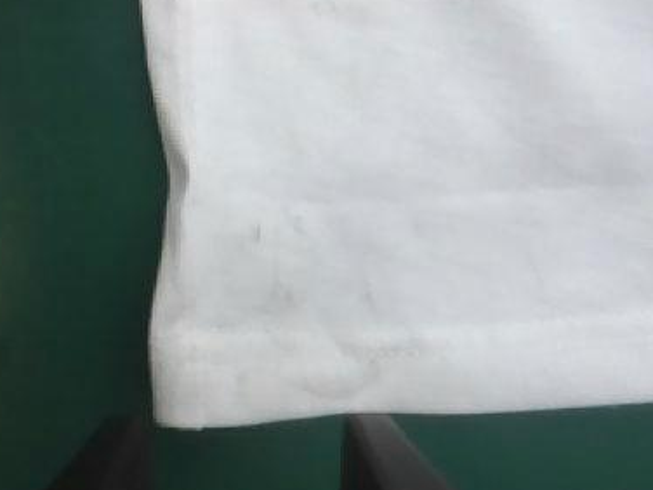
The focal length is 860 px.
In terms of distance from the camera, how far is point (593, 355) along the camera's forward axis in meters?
0.210

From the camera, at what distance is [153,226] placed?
198 mm

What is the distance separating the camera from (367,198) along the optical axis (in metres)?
0.201

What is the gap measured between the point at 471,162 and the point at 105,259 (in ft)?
0.288

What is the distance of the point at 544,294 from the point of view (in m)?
0.206

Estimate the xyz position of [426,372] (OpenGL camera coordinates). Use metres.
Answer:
(0.024, -0.031, -0.208)

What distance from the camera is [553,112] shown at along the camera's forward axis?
200mm

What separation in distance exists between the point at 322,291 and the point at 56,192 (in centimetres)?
6.6

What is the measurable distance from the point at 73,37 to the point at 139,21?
1.5cm

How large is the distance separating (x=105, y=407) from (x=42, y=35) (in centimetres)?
8.9

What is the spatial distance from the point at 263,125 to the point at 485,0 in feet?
0.184

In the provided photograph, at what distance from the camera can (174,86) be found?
0.626 ft

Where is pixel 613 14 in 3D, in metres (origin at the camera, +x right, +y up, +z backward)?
(0.063, 0.051, -0.197)

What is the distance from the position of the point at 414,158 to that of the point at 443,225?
17 mm

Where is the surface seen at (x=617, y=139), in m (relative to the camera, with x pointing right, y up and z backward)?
(0.065, 0.024, -0.202)

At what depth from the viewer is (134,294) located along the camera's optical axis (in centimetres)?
20.0

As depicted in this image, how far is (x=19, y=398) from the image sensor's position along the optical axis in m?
0.203

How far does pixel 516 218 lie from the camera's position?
0.668 ft
